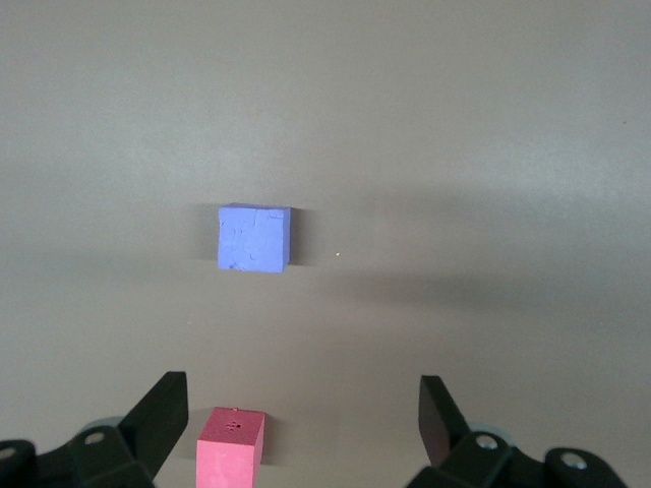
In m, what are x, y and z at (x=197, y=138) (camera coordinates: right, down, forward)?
(-0.135, -0.113, 0.405)

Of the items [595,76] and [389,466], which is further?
[389,466]

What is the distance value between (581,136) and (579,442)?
0.346 meters

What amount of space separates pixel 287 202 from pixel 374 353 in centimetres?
19.2

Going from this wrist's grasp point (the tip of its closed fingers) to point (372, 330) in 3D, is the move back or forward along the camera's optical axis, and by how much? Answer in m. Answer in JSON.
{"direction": "forward", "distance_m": 0.272}

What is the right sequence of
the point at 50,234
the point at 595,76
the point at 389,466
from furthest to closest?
the point at 389,466, the point at 50,234, the point at 595,76

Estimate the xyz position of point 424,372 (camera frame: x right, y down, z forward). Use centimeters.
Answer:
(10.8, 14.0, 44.4)

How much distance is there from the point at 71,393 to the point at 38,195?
23.0 centimetres

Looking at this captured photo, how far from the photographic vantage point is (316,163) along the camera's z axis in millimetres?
407

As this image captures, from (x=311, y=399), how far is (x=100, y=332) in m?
0.252

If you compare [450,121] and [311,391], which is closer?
[450,121]

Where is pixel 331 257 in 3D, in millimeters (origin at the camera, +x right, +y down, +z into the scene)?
(3, 10, 424)

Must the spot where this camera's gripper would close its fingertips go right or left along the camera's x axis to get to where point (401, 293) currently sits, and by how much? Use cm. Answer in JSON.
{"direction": "right", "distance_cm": 8.9}

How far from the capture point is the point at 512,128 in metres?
0.397

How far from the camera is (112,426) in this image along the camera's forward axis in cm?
11.0

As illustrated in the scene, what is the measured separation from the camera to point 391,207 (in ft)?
1.357

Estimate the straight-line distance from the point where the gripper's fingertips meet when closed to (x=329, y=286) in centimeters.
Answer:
26.6

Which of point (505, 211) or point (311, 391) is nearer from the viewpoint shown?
point (505, 211)

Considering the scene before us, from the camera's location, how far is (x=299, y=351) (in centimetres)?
44.3

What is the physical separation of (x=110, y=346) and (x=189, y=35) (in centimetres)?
34.7

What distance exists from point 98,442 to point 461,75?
41.2 centimetres

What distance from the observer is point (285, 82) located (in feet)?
1.294

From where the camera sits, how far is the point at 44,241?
426mm

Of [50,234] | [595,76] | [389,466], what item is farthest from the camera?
[389,466]

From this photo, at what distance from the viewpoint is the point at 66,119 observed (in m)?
0.404

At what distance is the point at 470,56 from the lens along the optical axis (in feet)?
1.269

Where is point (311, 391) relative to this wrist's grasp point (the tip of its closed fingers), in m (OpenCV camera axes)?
(-0.009, 0.102, 0.287)
